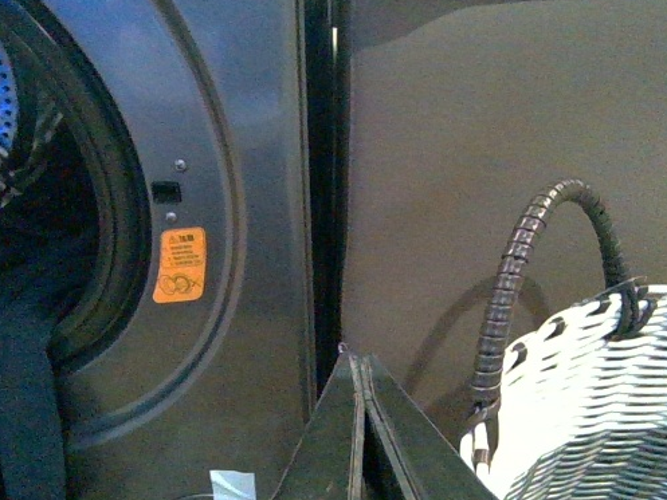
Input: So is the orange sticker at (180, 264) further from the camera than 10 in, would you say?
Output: yes
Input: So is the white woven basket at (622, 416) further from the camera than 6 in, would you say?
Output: yes
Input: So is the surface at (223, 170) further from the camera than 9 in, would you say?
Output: yes
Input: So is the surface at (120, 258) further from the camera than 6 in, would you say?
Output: yes
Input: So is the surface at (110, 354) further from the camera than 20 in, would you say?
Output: no
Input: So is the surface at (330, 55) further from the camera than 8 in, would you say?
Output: yes
